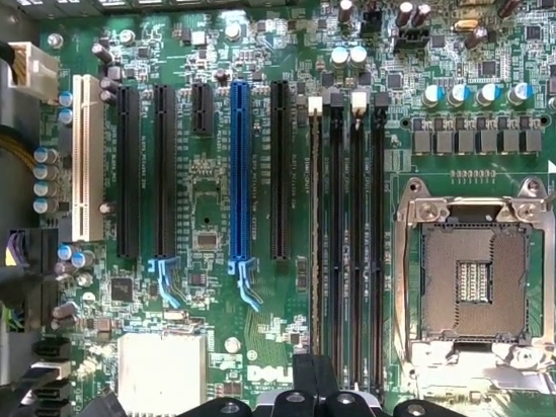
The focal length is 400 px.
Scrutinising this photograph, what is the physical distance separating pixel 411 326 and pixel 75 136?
0.644ft

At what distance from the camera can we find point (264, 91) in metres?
0.21

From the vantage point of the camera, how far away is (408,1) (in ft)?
0.67

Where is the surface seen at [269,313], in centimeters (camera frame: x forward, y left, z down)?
(20.8, 0.4, 5.5)

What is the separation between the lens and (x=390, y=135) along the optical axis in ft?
0.67

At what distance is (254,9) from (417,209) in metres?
0.13

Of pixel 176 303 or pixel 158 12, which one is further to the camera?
pixel 158 12

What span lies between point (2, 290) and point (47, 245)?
5.7 centimetres

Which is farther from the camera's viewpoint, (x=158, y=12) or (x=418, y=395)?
(x=158, y=12)

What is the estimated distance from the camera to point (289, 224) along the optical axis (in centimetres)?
20.6

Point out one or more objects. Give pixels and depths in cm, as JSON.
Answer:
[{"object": "motherboard", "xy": [201, 213], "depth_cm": 21.3}]

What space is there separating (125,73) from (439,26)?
0.548ft

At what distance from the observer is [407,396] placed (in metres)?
0.20

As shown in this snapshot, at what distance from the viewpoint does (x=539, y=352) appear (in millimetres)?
191

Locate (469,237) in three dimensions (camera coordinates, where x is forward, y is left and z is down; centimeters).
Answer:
(19.6, -9.5, 1.4)

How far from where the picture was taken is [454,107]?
0.20m

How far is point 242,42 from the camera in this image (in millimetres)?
212
